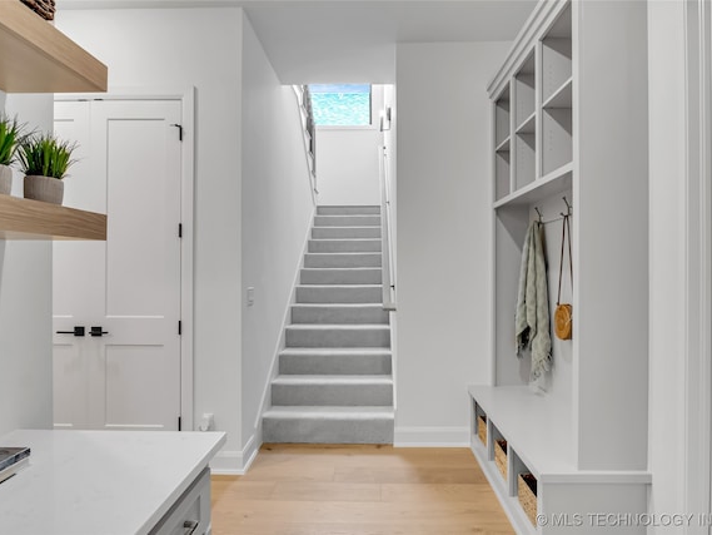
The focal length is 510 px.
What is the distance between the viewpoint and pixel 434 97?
353 centimetres

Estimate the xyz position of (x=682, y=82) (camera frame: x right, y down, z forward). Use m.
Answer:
(1.02, -0.58, 1.58)

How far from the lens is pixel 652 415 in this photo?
1.77m

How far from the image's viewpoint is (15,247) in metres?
1.43

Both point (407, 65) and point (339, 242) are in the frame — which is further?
point (339, 242)

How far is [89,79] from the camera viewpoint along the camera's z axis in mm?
1360

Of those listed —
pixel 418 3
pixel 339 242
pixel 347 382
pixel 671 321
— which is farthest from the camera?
pixel 339 242

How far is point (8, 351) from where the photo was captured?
1.40 meters

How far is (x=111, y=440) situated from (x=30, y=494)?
300mm

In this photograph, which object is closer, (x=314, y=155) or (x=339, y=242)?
(x=339, y=242)

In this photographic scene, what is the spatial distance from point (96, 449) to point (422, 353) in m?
2.46

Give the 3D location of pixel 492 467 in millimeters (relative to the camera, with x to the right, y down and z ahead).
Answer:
(763, 1119, 2863)

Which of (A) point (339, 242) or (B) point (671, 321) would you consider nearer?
(B) point (671, 321)

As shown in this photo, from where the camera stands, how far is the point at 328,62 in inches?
152

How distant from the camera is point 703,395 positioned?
154 cm

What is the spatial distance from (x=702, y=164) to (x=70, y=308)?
3.16 meters

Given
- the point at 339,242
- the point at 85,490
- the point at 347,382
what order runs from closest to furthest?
the point at 85,490 → the point at 347,382 → the point at 339,242

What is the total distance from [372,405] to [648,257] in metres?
2.32

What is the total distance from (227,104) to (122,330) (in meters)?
1.46

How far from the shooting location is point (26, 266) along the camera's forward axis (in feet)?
4.85

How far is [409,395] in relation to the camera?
3481mm

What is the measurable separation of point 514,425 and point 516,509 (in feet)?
1.23

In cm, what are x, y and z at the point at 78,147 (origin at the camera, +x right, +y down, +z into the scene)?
(-163, -71, 305)
